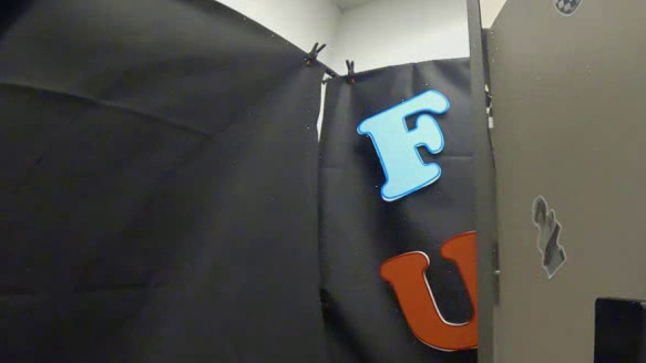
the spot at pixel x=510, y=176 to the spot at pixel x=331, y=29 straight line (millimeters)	1918
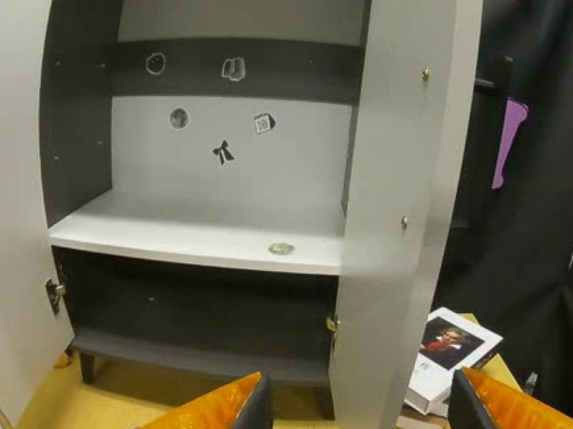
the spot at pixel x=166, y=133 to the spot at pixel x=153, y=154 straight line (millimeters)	49
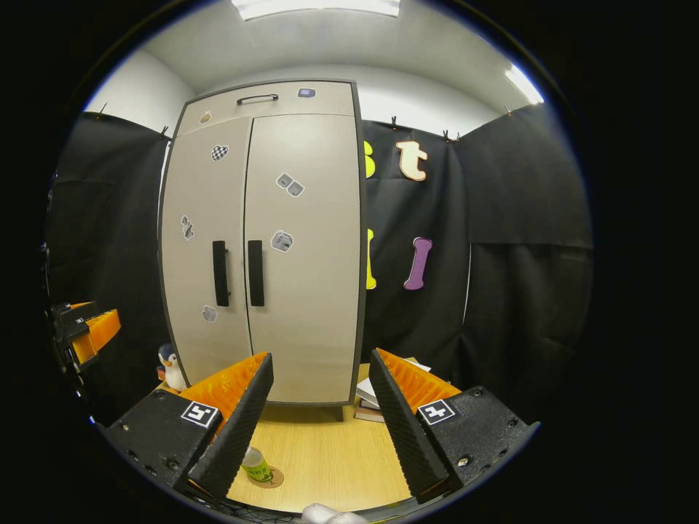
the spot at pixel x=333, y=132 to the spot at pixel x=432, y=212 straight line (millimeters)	905
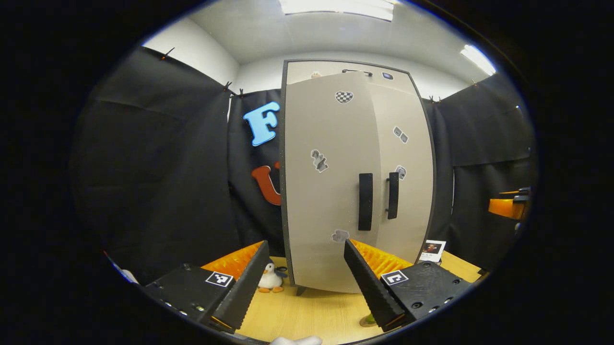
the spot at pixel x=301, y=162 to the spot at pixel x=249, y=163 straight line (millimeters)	833
